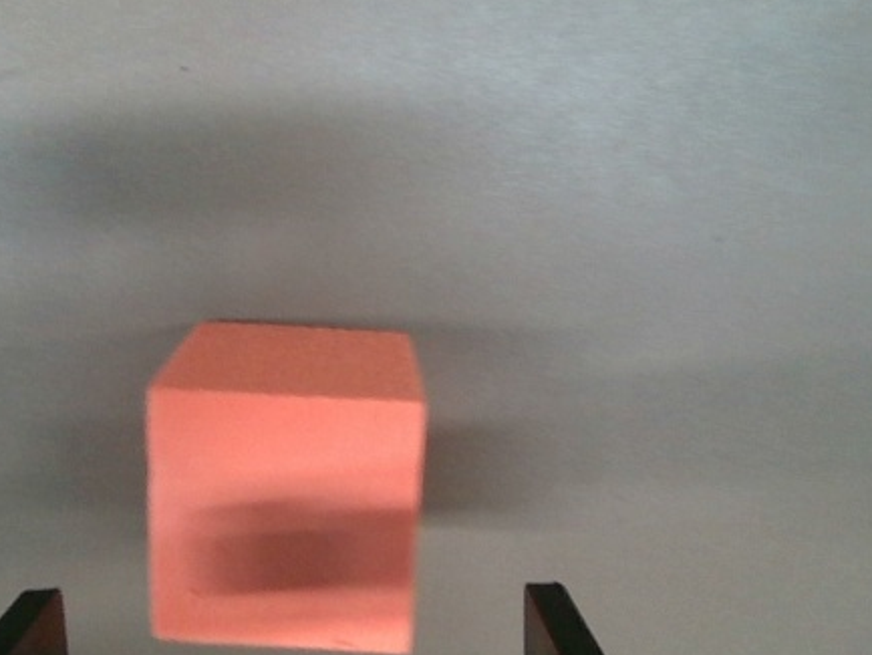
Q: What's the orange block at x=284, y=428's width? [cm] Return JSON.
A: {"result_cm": 6.1}
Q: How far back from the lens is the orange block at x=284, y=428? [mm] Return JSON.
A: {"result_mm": 171}
